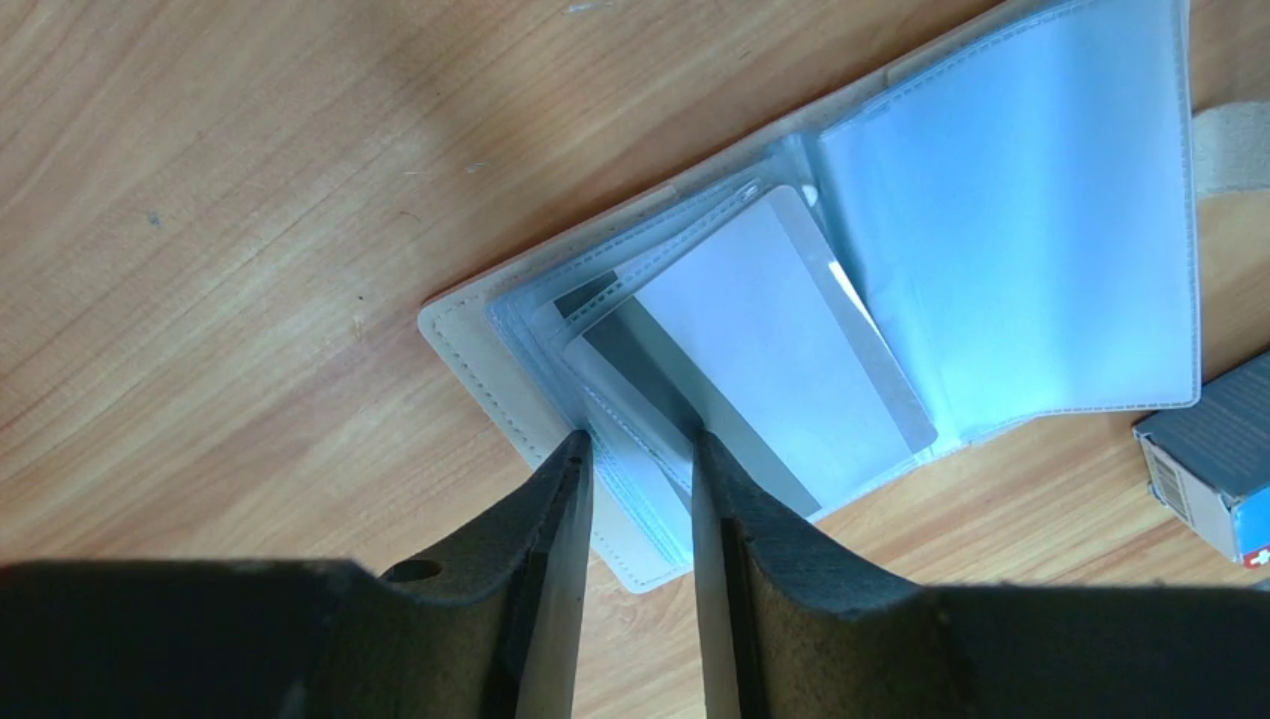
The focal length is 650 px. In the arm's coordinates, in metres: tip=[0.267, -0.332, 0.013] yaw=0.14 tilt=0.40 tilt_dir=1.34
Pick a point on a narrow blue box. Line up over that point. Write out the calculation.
Narrow blue box: at (1206, 441)
Going straight down, the gripper lands at: (640, 441)
Offset right in the image: about 0.152 m
Offset up in the image: about -0.010 m
Image right, in the arm's axes = (cos(yaw), sin(yaw)) = (cos(0.14), sin(0.14)) = (0.990, 0.140)
Image up, in the arm's axes = (-sin(yaw), cos(yaw)) = (-0.140, 0.990)
Move = offset right * image right + offset up * image up = 0.152 * (0.990, 0.140) + (-0.010) * (-0.140, 0.990) = (0.152, 0.011) m
Target = tip + move = (0.267, -0.332) + (0.152, 0.011) = (0.419, -0.321) m
Distance to move = sqrt(0.152^2 + 0.011^2) = 0.152 m
Lined up already (within 0.02 m)? 0.152 >= 0.02, so no
